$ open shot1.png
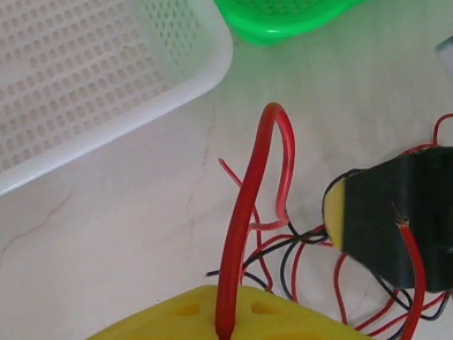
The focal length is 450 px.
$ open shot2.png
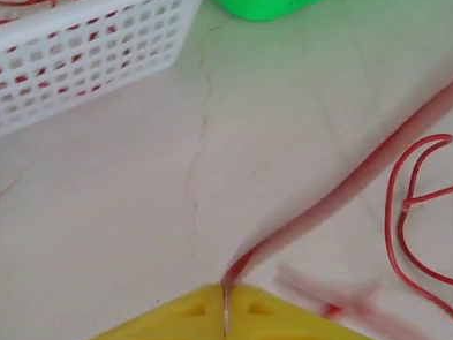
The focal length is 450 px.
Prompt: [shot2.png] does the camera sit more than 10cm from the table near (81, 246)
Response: Yes.

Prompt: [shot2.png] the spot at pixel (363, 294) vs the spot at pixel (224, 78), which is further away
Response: spot at pixel (224, 78)

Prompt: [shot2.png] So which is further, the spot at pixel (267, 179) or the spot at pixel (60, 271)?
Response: spot at pixel (267, 179)

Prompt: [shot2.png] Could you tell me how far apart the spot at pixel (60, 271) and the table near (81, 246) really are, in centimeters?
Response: 1.6

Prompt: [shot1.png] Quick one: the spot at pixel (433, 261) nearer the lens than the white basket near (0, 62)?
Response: Yes.

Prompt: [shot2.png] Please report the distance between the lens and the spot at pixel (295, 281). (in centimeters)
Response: 25.3

